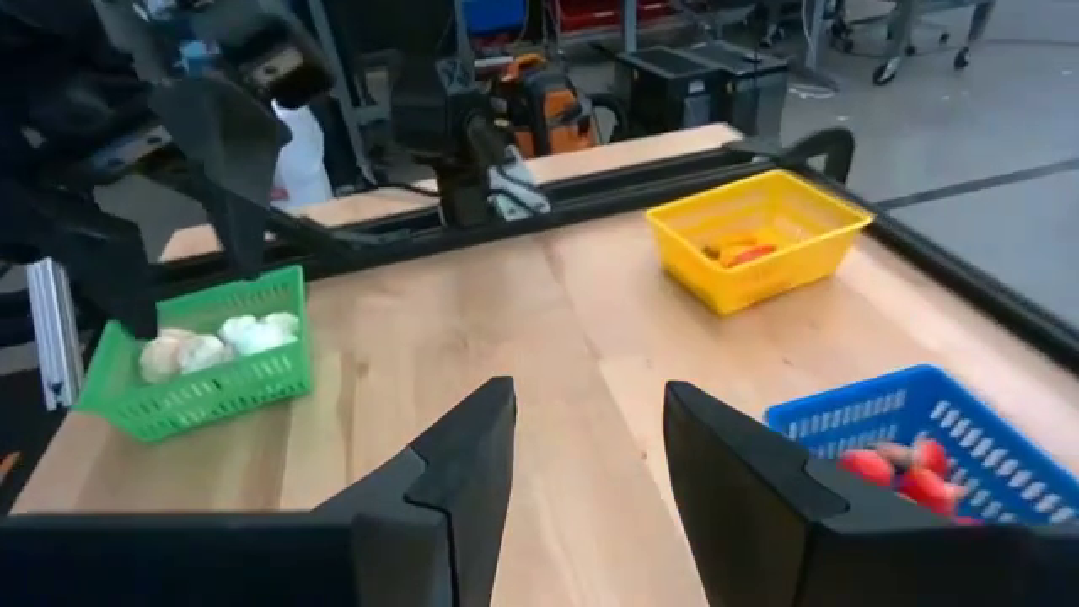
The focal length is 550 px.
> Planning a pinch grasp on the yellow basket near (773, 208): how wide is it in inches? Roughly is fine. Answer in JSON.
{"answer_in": 6}
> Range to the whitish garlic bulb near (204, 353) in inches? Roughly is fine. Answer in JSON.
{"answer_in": 16}
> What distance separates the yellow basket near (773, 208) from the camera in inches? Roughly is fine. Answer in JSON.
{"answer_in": 21}
